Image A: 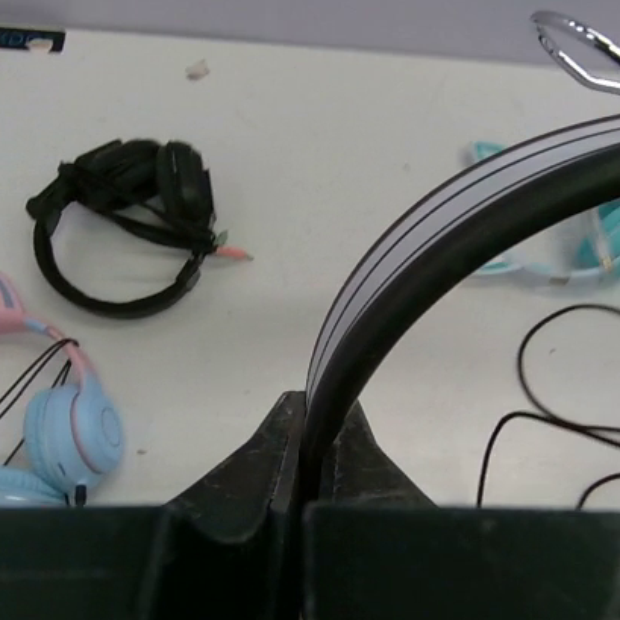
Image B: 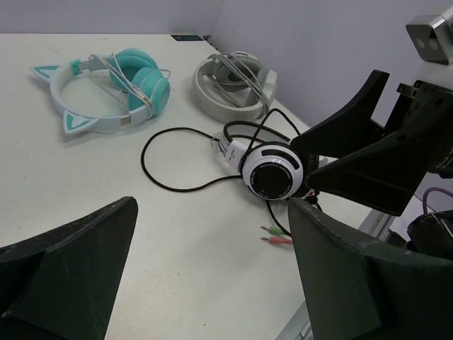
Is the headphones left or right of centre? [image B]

left

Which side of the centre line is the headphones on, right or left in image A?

left

